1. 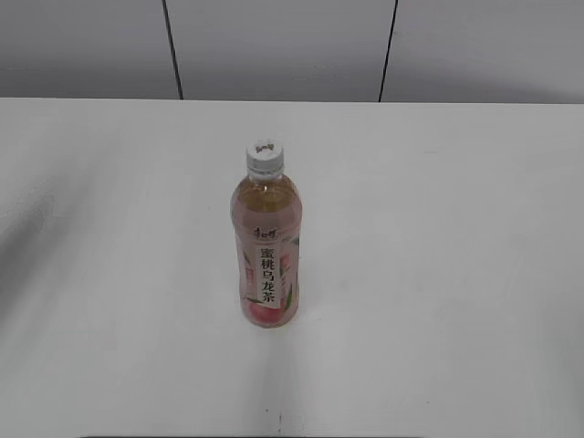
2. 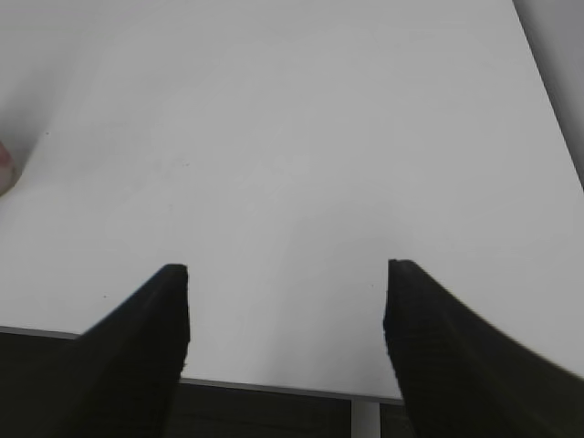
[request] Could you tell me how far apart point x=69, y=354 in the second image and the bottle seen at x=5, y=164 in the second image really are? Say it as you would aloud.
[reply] Four hundred twenty-one millimetres.
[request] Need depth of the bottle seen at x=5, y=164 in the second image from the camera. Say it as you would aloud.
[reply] Four hundred twenty-three millimetres.
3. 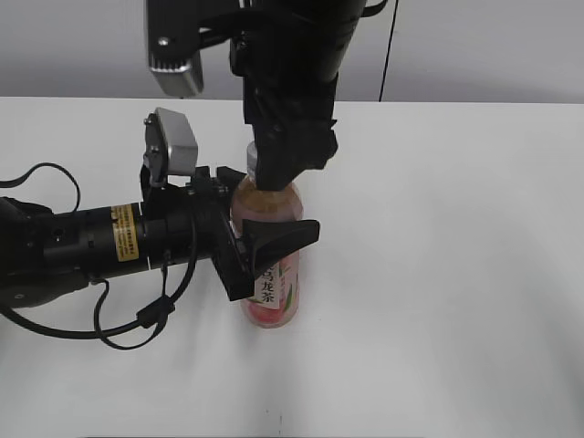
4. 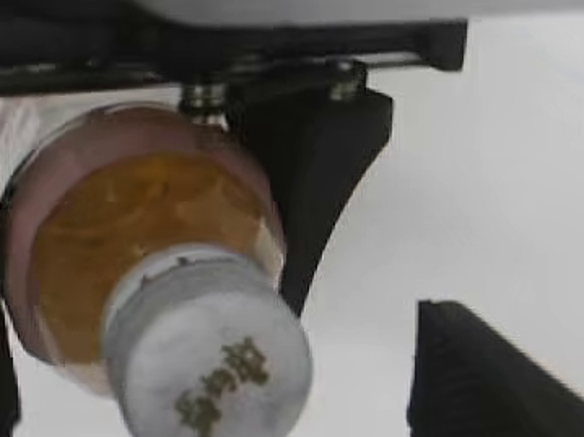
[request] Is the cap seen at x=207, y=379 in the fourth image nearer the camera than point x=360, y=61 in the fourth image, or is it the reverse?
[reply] The cap seen at x=207, y=379 in the fourth image.
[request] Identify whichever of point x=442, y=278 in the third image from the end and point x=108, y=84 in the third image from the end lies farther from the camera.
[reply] Point x=108, y=84 in the third image from the end.
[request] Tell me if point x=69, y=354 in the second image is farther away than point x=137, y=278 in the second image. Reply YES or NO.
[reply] NO.
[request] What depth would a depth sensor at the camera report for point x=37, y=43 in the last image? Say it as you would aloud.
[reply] One hundred twenty-five millimetres.
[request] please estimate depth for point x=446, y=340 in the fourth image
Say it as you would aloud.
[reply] One hundred seven millimetres.
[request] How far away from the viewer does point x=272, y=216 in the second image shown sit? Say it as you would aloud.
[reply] Four hundred twenty-four millimetres.
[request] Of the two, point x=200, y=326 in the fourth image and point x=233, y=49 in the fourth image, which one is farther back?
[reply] Point x=233, y=49 in the fourth image.
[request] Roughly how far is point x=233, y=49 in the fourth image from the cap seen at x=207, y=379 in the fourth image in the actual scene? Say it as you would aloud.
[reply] Fifty-three millimetres.
